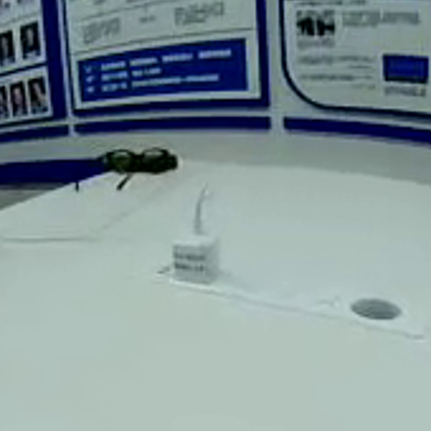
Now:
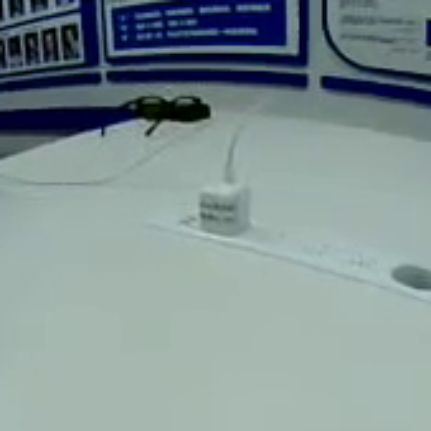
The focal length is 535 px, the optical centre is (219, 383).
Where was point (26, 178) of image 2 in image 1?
[7, 235]
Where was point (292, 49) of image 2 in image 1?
[254, 93]
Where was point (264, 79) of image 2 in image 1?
[229, 124]
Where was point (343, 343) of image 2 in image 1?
[310, 373]
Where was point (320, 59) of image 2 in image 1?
[282, 101]
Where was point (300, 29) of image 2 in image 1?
[260, 72]
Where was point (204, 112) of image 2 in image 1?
[171, 163]
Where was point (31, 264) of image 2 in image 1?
[21, 318]
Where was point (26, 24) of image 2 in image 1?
out of view
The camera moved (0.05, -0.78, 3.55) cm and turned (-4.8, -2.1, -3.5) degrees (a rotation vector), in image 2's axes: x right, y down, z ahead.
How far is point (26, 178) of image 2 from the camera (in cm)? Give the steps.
In image 1: (7, 235)
Lens distortion: too large to triangulate
Depth by eye ~ 64.9 cm
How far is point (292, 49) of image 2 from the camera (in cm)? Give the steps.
In image 1: (254, 93)
Lens distortion: too large to triangulate
Depth by eye ~ 192.1 cm
